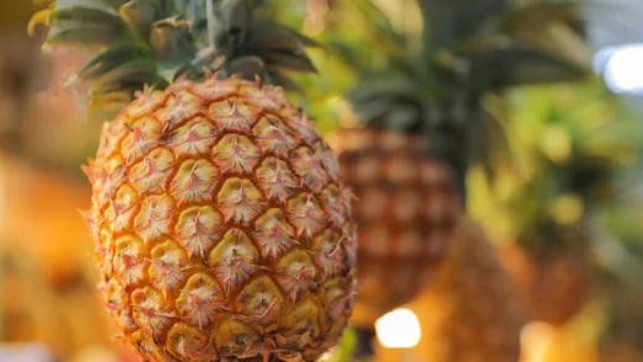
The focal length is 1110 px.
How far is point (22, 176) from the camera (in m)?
1.362
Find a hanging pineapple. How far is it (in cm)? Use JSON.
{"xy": [561, 190], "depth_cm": 115.2}
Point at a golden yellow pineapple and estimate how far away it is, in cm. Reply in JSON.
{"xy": [221, 234], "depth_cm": 56.9}
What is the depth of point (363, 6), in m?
0.889
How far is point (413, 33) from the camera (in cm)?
88.8
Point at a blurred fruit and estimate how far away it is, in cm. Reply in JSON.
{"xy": [395, 216], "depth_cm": 80.2}
